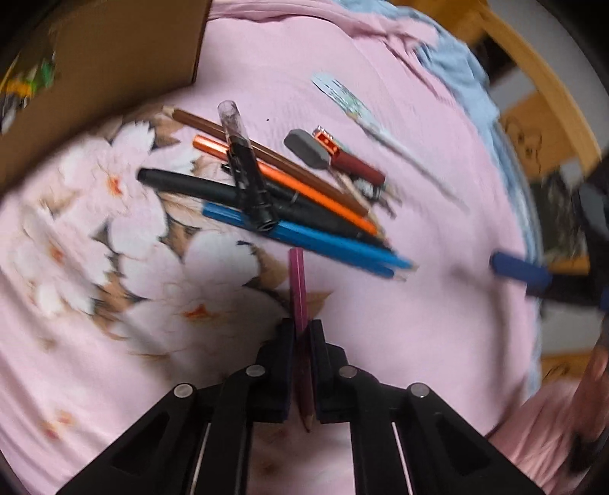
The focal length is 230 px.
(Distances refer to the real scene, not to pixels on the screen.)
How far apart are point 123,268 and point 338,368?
11.2 centimetres

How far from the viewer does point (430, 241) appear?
164 mm

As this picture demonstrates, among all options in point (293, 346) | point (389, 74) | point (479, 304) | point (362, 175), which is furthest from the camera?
point (389, 74)

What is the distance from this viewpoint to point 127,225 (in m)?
0.099

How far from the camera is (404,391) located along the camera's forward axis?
7.0 centimetres

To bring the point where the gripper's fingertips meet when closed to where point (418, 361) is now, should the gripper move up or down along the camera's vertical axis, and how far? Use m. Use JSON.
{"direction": "down", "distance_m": 0.036}

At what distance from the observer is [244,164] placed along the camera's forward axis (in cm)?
10.6

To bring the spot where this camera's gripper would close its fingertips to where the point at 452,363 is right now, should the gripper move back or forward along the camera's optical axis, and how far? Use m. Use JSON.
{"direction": "forward", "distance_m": 0.021}

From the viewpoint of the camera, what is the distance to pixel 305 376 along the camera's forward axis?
0.361 ft

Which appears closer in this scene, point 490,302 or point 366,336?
point 366,336

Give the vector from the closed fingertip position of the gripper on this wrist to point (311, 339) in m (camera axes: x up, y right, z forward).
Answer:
(0.000, 0.005, -0.030)

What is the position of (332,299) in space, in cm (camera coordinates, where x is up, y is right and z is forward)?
(-2.1, 1.8, 13.0)

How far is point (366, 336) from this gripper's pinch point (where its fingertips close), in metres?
0.042

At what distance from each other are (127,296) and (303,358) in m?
0.095

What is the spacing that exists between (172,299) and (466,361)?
0.229 metres

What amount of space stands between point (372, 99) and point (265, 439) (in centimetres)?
26.8

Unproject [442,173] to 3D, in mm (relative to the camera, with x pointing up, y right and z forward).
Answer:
(89, 142, 189)

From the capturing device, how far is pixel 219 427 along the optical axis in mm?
51

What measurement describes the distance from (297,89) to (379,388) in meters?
0.197

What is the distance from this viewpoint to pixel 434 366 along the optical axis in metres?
0.145

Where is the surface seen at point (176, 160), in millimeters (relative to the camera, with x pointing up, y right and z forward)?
(57, -70, 110)

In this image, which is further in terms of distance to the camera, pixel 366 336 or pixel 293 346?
pixel 366 336

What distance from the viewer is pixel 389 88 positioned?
19.4cm

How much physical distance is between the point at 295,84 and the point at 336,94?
1.37 inches

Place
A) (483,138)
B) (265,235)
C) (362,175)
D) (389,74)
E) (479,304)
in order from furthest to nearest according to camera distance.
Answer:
(483,138) → (389,74) → (479,304) → (362,175) → (265,235)

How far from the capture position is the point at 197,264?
0.351 feet
